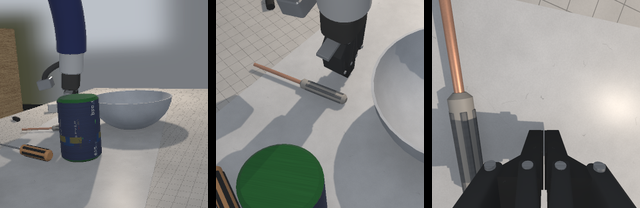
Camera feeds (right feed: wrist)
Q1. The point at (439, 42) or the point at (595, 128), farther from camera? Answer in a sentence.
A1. Measured from the camera, the farther of the point at (439, 42) and the point at (595, 128) is the point at (595, 128).

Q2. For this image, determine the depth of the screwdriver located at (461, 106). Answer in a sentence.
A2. The distance between the lens and the screwdriver located at (461, 106) is 3.3 in.

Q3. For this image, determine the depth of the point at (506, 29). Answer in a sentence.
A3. The point at (506, 29) is at a depth of 3.6 in.

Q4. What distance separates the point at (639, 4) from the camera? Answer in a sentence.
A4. The z-distance from the camera to the point at (639, 4) is 3.8 in.

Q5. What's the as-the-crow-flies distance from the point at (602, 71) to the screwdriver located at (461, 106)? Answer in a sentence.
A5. Measured point to point, the point at (602, 71) and the screwdriver located at (461, 106) are 3.4 in apart.

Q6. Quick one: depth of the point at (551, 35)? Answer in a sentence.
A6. The point at (551, 35) lies at roughly 3.7 in from the camera.

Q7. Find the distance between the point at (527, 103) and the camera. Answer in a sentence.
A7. From where the picture was taken, the point at (527, 103) is about 4.0 in away.

